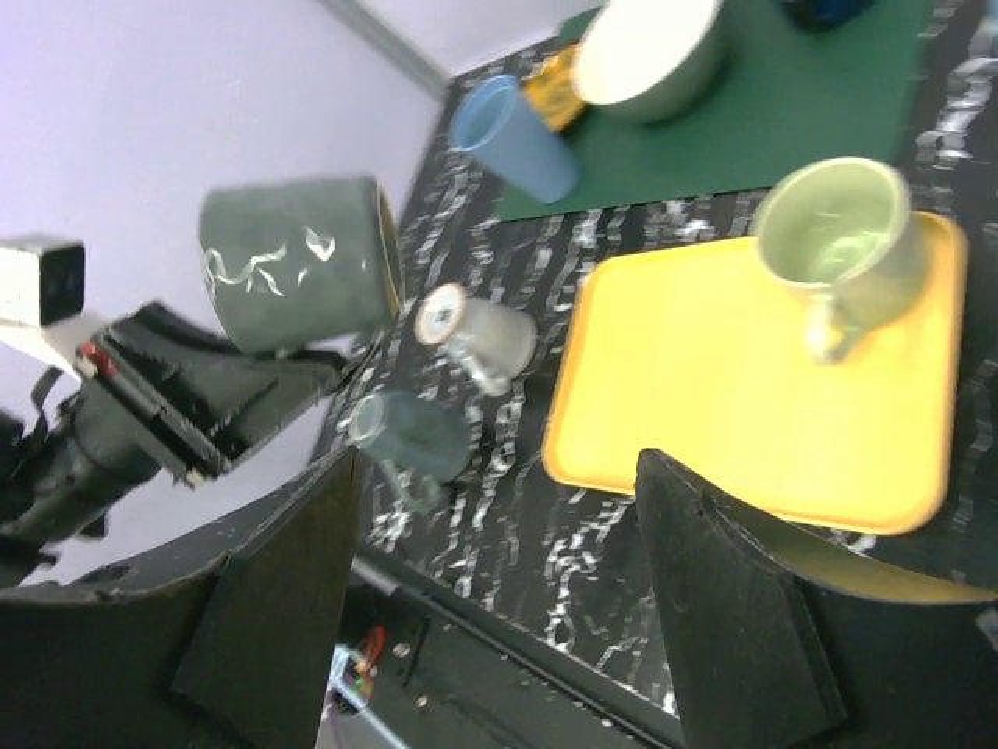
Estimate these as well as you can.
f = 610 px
(1) Hooking the orange tray at (x=688, y=365) and towing it rightward across the picture would take it which way, toward the centre or away from the centre?
Solution: Away from the centre
(2) Would the orange tray at (x=688, y=365) have to move leftward in the picture to reach its centre?
Solution: Yes
